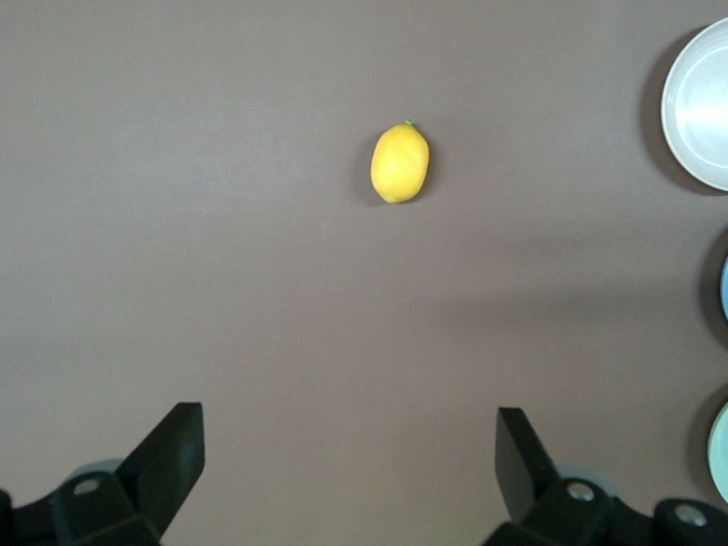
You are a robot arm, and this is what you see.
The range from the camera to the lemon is 52 cm.
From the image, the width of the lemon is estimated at 6 cm.
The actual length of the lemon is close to 9 cm.
